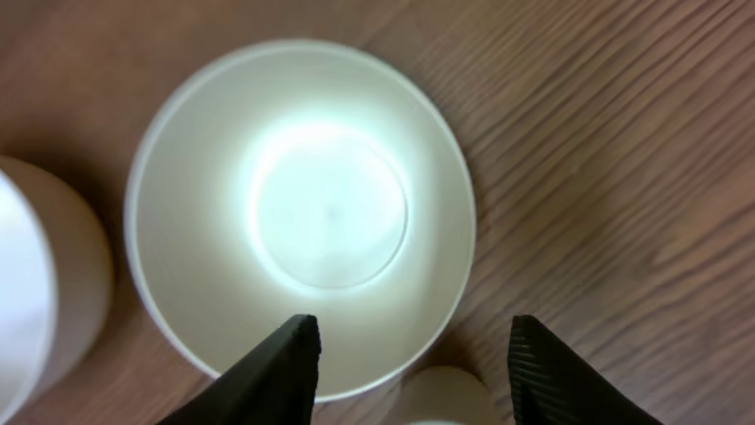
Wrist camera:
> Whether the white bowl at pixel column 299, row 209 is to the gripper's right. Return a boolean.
False
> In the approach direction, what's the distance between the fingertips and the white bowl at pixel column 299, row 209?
16.1 centimetres.
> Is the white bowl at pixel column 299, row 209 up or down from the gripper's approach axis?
Down.
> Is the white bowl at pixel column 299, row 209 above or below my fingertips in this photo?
Above.
